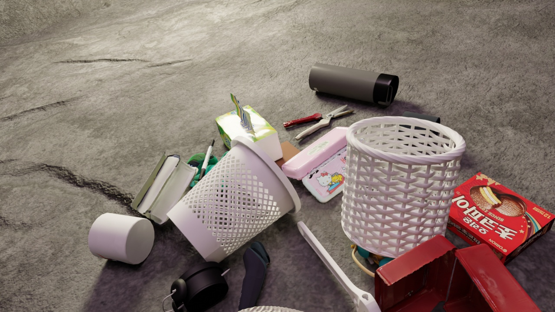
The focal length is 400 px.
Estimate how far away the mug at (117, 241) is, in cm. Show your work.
Opposite edges: (87, 237), (154, 237)
Real size ≈ 13.8 cm
Size in pixels = 154 - 87 = 67 px
Depth = focal length × real size / size in pixels = 400 × 13.8 / 67 = 82.4 cm
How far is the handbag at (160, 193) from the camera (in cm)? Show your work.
Opposite edges: (182, 160), (145, 217)
Real size ≈ 15.3 cm
Size in pixels = √((182 - 145)² + (217 - 160)²) = 68 px
Depth = focal length × real size / size in pixels = 400 × 15.3 / 68 = 90.0 cm
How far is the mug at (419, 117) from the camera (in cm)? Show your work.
Opposite edges: (401, 114), (440, 123)
Real size ≈ 9.3 cm
Size in pixels = √((440 - 401)² + (123 - 114)²) = 40 px
Depth = focal length × real size / size in pixels = 400 × 9.3 / 40 = 93.0 cm
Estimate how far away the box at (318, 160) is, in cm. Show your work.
Opposite edges: (284, 173), (348, 128)
Real size ≈ 17.9 cm
Size in pixels = √((348 - 284)² + (173 - 128)²) = 78 px
Depth = focal length × real size / size in pixels = 400 × 17.9 / 78 = 91.8 cm
